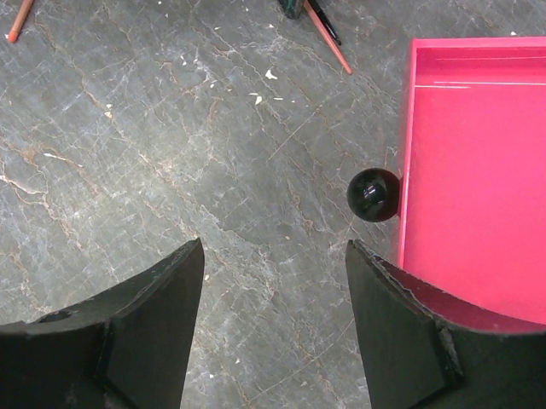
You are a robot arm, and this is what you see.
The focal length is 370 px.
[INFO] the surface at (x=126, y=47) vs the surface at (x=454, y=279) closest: surface at (x=454, y=279)
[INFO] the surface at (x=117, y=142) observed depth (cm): 31.4
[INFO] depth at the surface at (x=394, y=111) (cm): 32.8
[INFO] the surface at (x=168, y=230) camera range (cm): 30.9
